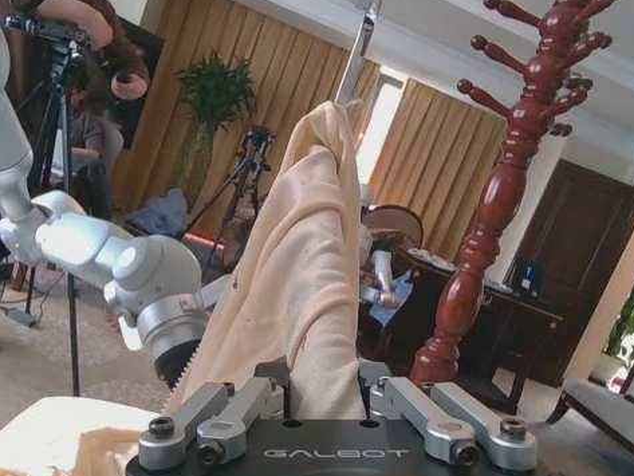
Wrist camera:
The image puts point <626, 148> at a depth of 5.01 m.
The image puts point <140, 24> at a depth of 4.14 m.
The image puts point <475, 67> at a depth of 4.73 m.
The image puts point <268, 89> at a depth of 4.90 m.
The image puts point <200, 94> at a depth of 4.50 m.
